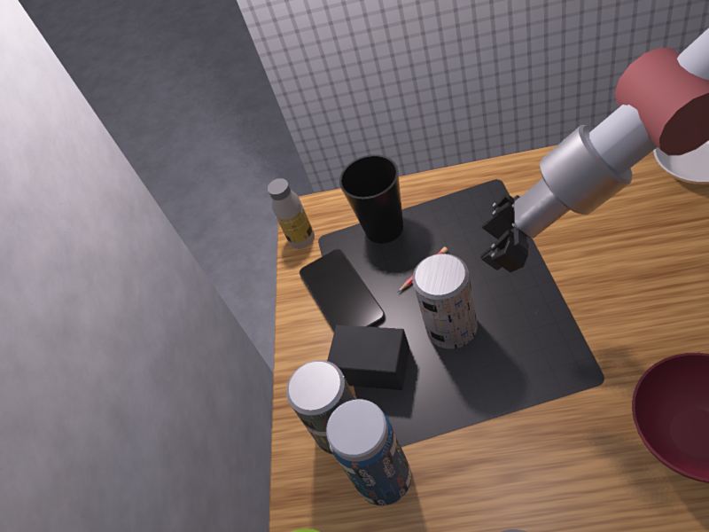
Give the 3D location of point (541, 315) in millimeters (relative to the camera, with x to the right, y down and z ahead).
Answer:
(239, 63, 861)

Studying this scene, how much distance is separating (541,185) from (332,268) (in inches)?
14.51

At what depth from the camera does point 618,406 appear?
0.770 m

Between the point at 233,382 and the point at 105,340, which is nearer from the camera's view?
the point at 105,340

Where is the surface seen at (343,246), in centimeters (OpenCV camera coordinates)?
(-1.7, -3.0, 100.7)

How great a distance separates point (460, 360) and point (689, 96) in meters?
0.414

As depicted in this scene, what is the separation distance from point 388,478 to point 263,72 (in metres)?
2.020

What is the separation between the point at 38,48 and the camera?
33.23 inches

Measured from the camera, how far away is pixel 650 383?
0.740 metres

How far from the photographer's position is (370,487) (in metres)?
0.709

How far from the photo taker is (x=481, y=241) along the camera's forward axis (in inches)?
37.51

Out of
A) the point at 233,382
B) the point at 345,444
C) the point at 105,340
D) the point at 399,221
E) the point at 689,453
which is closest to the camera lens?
the point at 345,444

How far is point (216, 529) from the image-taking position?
3.639ft

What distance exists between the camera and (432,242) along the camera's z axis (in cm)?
97.2

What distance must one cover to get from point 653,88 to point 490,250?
22.2cm

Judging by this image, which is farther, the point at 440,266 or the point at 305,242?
the point at 305,242

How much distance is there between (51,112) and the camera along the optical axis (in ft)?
2.782
